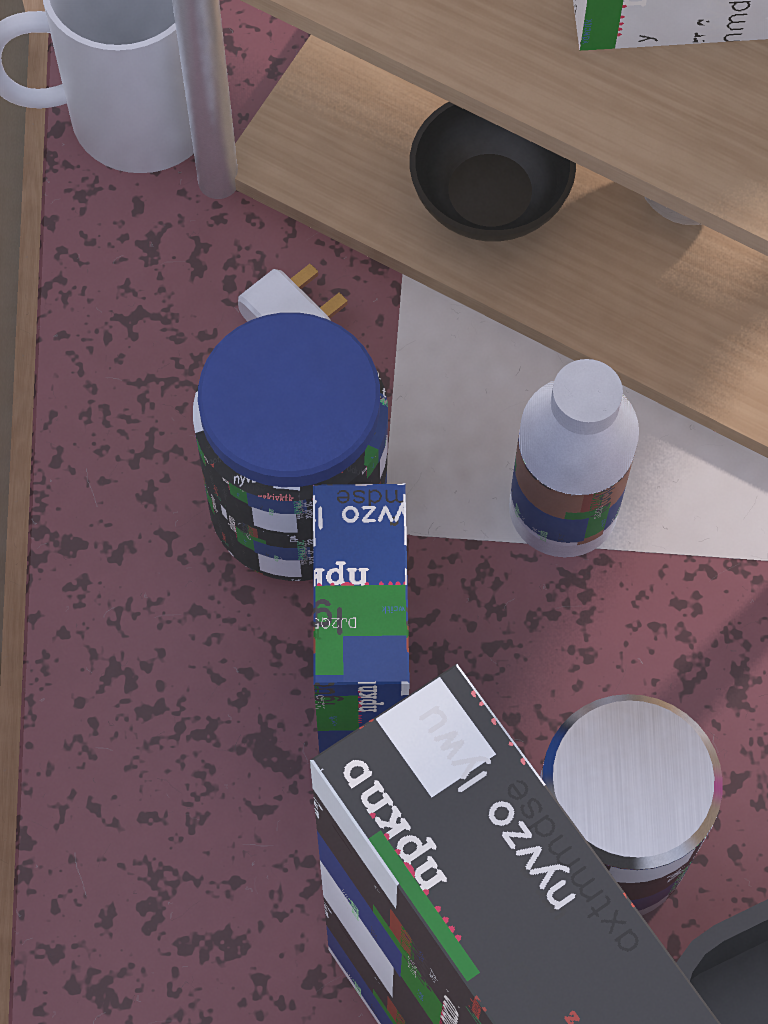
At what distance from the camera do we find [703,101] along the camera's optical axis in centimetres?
92.8

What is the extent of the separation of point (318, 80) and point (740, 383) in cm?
27.2

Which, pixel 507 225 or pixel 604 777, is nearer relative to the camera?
pixel 604 777

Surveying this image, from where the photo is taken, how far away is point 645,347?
1.076 m

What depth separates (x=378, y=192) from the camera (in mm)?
1109

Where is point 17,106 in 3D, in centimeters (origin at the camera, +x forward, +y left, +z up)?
(192.8, 32.4, 35.8)

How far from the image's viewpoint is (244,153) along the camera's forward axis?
111.8cm

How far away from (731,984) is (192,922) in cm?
24.1

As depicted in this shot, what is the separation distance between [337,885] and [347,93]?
0.479 meters

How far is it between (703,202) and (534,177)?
210 millimetres

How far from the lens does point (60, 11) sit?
1074 mm

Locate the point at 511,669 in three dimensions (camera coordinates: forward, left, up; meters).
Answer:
(1.025, -0.060, -0.074)

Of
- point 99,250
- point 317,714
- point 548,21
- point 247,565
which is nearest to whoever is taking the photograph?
point 317,714

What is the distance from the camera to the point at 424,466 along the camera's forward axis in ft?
3.490

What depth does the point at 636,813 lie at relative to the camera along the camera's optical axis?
88.6 cm

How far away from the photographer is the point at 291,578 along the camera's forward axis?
1031 millimetres

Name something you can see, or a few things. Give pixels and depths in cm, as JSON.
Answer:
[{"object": "bottle", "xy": [573, 460], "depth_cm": 95.5}, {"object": "can", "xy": [637, 789], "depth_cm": 89.0}]
